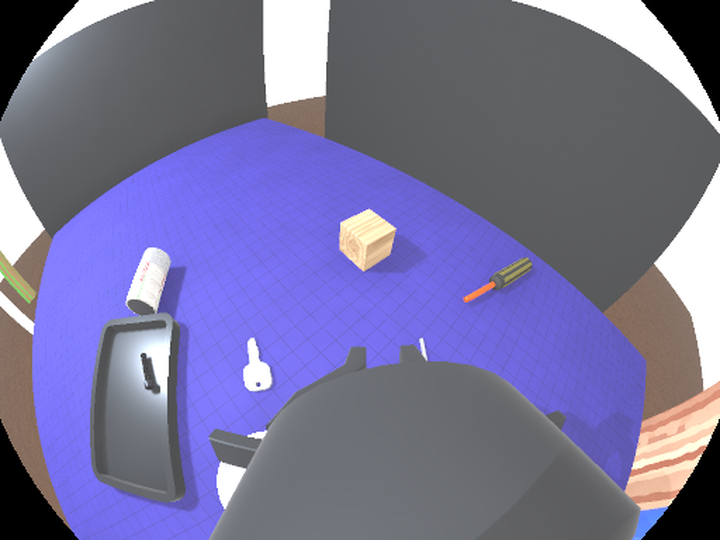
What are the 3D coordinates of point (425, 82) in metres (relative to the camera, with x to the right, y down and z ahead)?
(0.148, -0.425, 0.420)

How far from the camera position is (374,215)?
21.9 centimetres

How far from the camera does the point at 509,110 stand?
1.107 ft

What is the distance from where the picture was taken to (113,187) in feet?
1.046

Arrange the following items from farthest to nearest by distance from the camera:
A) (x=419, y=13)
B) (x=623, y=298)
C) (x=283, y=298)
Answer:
(x=623, y=298), (x=419, y=13), (x=283, y=298)

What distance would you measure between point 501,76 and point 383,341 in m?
0.511

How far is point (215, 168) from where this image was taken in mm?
341

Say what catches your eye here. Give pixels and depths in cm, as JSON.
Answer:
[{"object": "key", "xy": [256, 370], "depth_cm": 15.3}, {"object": "screwdriver", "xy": [504, 277], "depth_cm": 21.0}, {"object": "bolt", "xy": [148, 373], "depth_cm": 12.8}, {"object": "tray", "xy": [137, 408], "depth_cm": 11.1}, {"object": "cube", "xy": [366, 239], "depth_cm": 19.8}, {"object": "battery", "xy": [148, 281], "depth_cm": 15.9}]

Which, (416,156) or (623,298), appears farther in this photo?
(623,298)

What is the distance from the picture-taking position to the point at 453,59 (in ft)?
1.123

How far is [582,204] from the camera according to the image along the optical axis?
1.060 feet

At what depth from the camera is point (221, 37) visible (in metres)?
0.294

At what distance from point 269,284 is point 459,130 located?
50.1 cm

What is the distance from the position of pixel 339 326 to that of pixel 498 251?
0.207 meters

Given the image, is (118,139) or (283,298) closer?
(283,298)

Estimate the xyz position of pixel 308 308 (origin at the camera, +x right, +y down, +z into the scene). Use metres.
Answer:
(-0.042, 0.032, 0.193)

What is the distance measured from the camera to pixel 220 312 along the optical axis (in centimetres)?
18.1

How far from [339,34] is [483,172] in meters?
0.558
